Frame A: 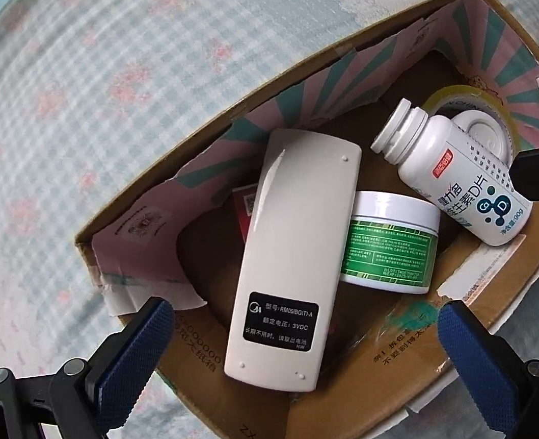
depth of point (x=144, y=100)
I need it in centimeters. 24.1
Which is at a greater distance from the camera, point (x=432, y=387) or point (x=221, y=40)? point (x=221, y=40)
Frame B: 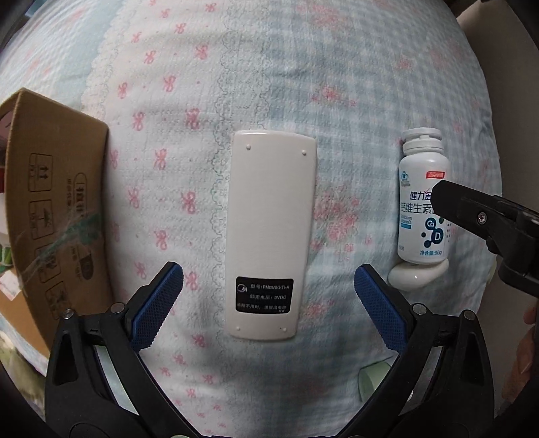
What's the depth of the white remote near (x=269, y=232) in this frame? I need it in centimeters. 15.0
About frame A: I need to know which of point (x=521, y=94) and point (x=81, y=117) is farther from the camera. point (x=81, y=117)
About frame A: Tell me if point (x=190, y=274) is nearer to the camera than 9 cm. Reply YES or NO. NO
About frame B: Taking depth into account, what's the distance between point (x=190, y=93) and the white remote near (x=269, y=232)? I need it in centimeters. 12.9
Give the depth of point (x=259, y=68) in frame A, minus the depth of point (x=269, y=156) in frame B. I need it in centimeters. 8.6
